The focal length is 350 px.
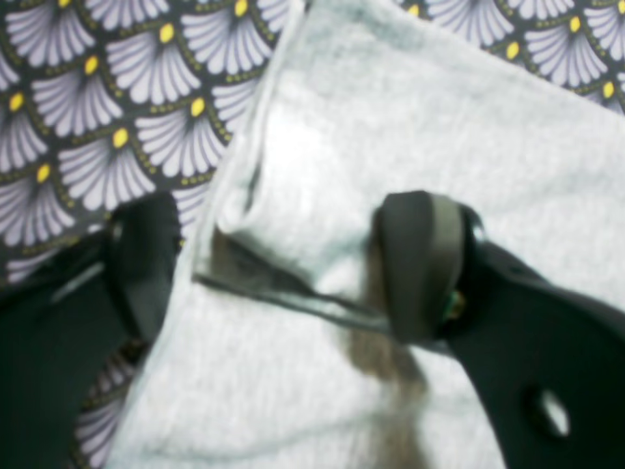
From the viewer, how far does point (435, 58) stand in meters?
0.13

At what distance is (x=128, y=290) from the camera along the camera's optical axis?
0.07m

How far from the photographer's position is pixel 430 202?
8.1 cm

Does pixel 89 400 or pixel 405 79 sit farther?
pixel 405 79

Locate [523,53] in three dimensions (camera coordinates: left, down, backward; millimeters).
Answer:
(-75, -65, -134)

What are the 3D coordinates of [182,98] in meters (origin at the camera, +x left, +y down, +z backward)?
(0.045, -0.047, -0.120)

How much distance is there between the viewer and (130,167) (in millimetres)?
116

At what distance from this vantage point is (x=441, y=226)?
0.08 meters

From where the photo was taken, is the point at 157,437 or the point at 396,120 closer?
the point at 157,437

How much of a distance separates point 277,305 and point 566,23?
146 millimetres

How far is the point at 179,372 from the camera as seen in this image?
4.18 inches

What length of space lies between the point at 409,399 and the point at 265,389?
49 millimetres

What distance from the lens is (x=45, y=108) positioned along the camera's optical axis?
0.11m

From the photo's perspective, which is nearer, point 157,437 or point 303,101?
point 157,437

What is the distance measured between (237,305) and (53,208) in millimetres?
70

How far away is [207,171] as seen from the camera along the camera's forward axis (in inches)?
4.68

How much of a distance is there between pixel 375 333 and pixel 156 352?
7.2 cm

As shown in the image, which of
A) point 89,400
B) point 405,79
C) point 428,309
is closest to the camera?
point 428,309

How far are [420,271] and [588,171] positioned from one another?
0.10 metres

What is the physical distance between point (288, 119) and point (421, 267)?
0.07 meters

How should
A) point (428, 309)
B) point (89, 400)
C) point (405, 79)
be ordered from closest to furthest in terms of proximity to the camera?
point (428, 309) → point (89, 400) → point (405, 79)

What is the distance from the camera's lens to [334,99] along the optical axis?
126 mm

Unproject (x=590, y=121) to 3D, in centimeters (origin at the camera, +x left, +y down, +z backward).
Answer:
(-9.9, -4.0, -13.5)
